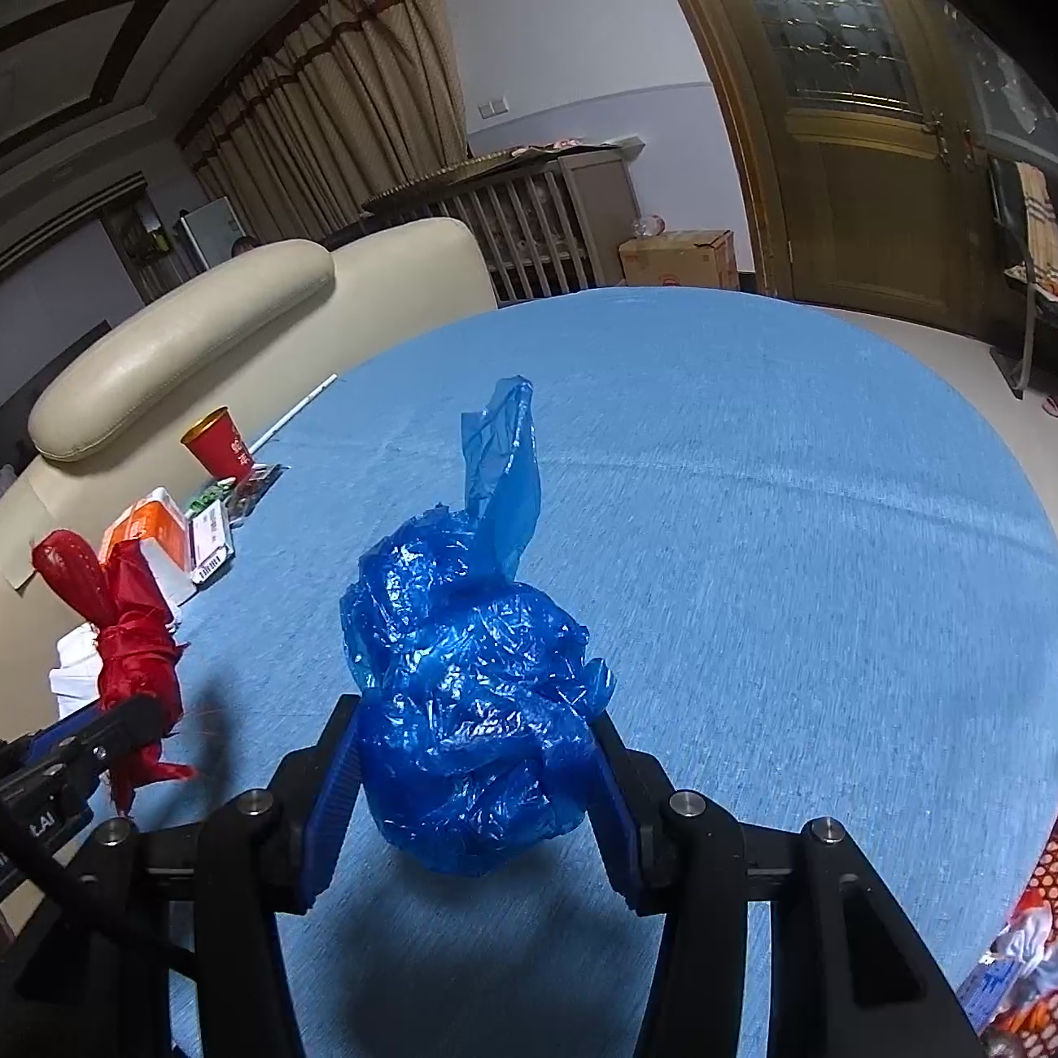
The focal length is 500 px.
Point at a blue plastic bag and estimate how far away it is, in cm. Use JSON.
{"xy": [476, 677], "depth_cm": 10.2}
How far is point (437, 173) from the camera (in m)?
1.68
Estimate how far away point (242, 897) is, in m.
0.05
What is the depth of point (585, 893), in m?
0.15
